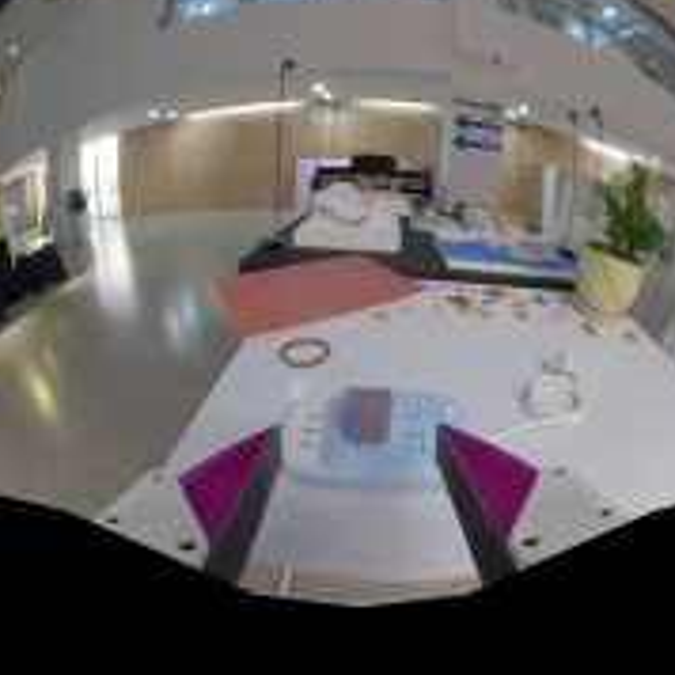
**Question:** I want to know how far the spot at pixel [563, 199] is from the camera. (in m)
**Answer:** Seen from the camera, the spot at pixel [563, 199] lies at a depth of 4.44 m.

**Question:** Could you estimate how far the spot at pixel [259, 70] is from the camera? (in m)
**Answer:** The distance between the lens and the spot at pixel [259, 70] is 2.78 m.

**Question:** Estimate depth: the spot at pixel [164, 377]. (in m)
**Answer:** The spot at pixel [164, 377] sits 1.66 m from the camera.

